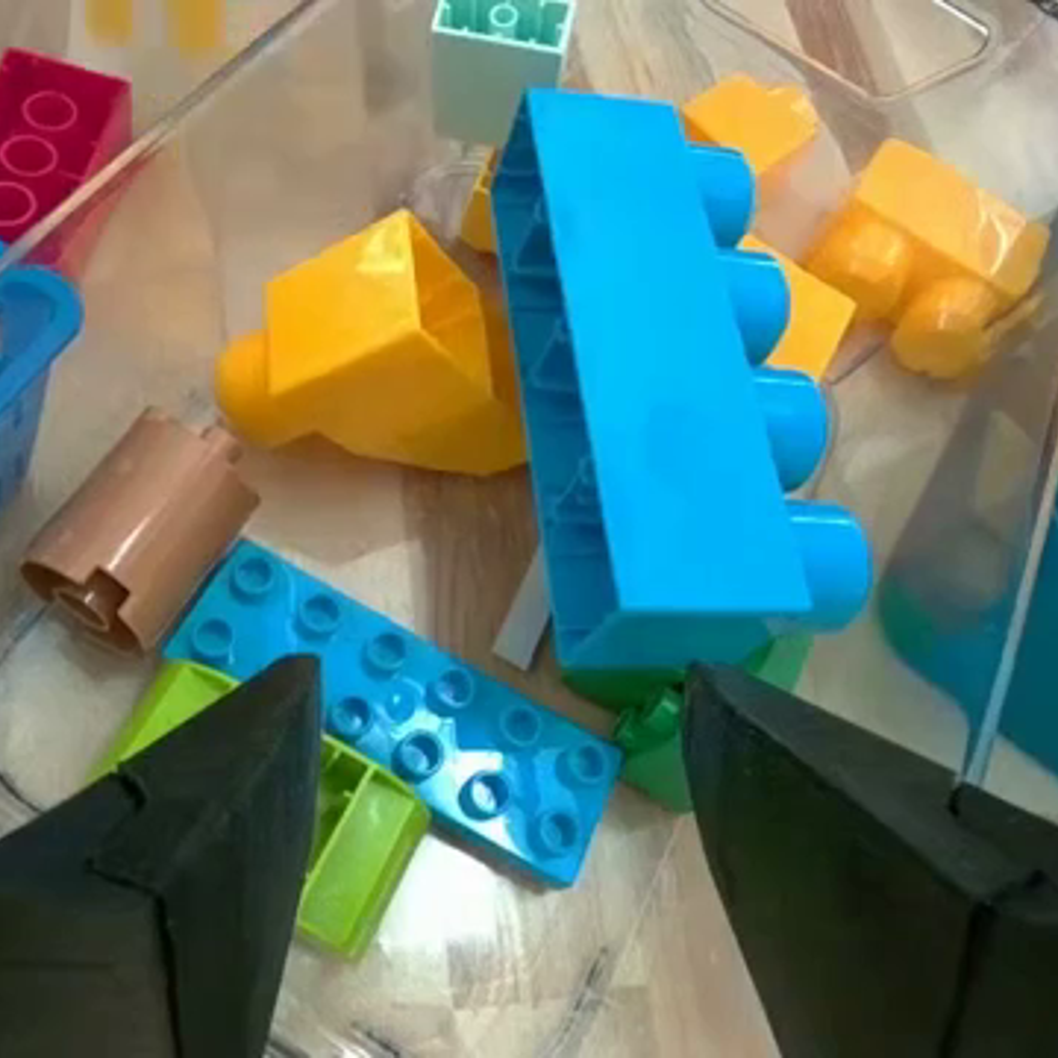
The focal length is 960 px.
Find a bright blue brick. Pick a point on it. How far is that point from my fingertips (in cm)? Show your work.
Where the fingertips would meet: pixel (508, 700), depth: about 10.9 cm
Bright blue brick: pixel (509, 768), depth: about 20.1 cm
Ahead = object depth - fingertip depth = 20.1 - 10.9 = 9.2 cm
Right of the fingertips: about 0.9 cm
Down from the fingertips: about 3.0 cm
Distance = sqrt(ahead^2 + right^2 + down^2) = sqrt(9.2^2 + 0.9^2 + 3.0^2) = 9.7 cm
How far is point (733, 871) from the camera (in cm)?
9.2
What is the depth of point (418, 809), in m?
0.19
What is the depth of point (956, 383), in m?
0.29
